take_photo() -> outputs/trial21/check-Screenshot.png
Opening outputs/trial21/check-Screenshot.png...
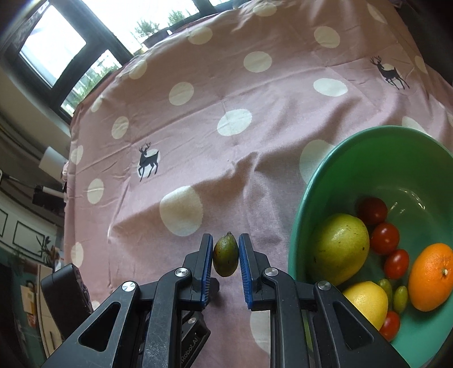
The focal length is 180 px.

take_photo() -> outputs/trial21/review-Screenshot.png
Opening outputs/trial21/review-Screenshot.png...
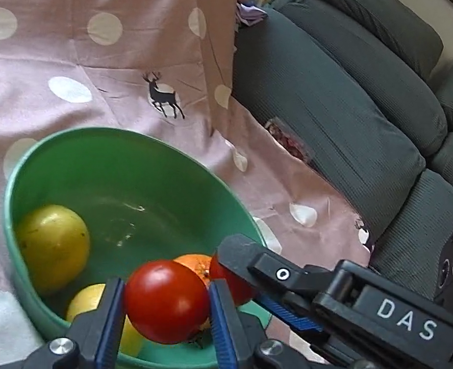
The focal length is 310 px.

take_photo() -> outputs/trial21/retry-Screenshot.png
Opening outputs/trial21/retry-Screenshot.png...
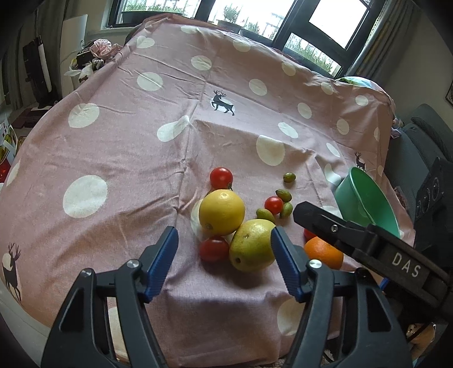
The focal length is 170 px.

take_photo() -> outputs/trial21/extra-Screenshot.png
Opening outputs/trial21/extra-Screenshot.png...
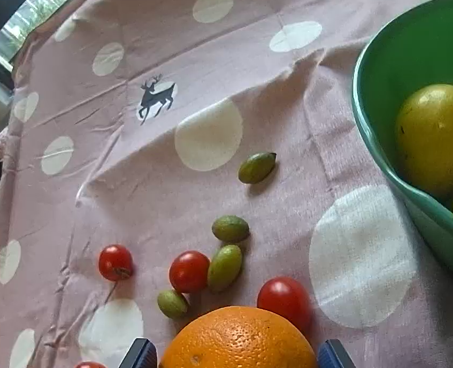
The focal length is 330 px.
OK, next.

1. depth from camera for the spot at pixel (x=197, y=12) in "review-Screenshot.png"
Around 22.3 inches
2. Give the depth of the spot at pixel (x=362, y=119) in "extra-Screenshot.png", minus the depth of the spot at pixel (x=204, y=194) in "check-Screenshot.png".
-3.6 inches
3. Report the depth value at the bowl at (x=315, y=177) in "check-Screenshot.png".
Around 4.4 inches
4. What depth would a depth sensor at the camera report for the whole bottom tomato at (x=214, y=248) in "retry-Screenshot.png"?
Around 6.6 inches
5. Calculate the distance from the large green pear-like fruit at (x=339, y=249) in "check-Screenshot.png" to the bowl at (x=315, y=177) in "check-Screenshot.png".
Around 2.2 inches
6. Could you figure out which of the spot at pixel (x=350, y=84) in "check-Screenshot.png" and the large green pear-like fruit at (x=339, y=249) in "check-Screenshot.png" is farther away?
The spot at pixel (x=350, y=84) in "check-Screenshot.png"
